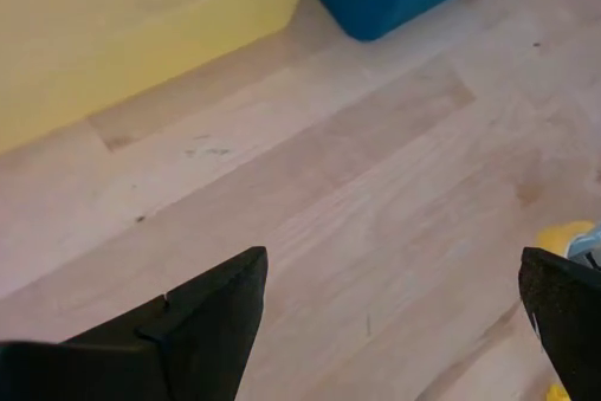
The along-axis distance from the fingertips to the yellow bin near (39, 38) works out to 15.9 centimeters.
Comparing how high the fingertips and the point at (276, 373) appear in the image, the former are higher.
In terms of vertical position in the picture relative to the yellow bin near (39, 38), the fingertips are further down.
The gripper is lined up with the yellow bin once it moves 20.9 centimeters to the left and 6.5 centimeters up.
